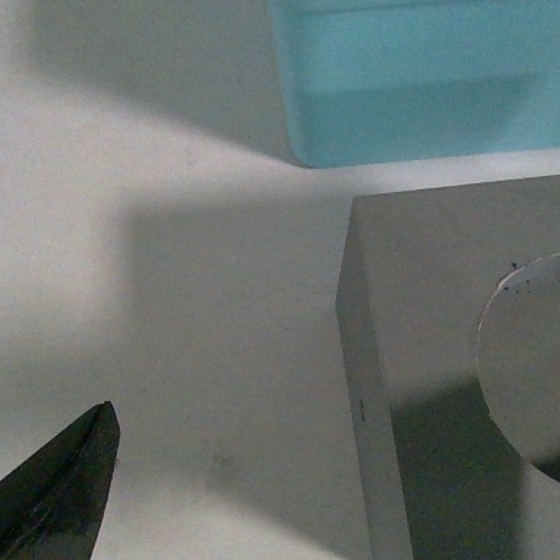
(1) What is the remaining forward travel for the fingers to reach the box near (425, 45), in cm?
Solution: ~8.8 cm
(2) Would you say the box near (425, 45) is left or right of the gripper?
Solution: Right
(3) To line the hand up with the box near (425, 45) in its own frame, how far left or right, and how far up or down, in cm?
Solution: 2.8 cm to the right, 4.9 cm up
